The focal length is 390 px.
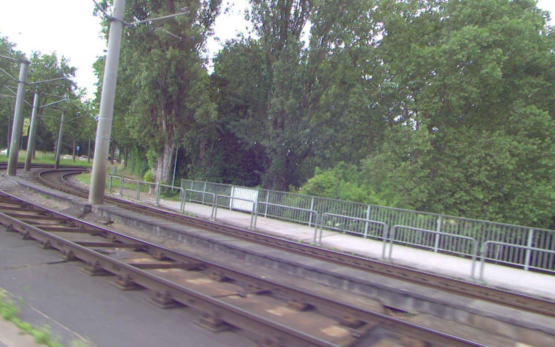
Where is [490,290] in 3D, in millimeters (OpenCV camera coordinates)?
(3980, 2092, 7088)

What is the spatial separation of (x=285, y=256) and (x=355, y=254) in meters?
4.33

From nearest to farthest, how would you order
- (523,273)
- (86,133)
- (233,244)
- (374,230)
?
(233,244) → (523,273) → (374,230) → (86,133)

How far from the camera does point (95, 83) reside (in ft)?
120

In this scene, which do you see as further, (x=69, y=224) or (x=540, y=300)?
(x=69, y=224)

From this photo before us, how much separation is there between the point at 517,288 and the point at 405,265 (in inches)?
96.7

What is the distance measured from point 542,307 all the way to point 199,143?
83.4 feet

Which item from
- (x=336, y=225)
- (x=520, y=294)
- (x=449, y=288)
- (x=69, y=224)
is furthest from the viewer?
(x=336, y=225)

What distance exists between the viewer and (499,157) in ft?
81.4

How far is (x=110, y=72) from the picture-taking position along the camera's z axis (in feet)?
38.4

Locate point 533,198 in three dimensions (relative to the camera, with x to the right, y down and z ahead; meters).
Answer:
(16.42, 1.52, 24.61)

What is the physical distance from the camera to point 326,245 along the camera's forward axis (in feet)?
37.0

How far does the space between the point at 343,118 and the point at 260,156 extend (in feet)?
22.2

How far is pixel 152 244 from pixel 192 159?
31329mm

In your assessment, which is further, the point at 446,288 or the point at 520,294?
the point at 520,294

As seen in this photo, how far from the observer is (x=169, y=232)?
8591 mm

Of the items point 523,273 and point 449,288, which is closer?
point 449,288

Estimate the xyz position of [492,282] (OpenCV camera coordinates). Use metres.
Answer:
(4.87, 2.38, 8.62)

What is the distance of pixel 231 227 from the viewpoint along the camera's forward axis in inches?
457

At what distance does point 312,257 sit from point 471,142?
23.2m

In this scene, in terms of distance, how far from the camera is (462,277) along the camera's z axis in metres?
8.89

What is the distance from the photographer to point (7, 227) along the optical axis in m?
6.91

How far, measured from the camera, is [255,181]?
28002mm
